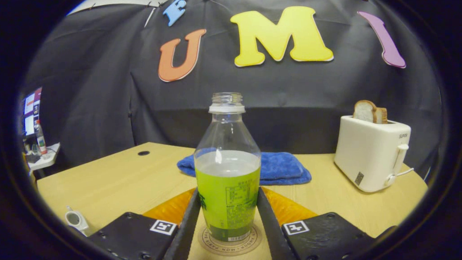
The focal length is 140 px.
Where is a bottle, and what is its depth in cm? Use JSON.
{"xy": [226, 153], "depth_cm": 10.4}
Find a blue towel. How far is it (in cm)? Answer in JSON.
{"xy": [282, 171], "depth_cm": 32.5}
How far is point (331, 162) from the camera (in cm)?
37.8
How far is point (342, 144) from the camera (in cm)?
31.8
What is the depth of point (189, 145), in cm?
65.1
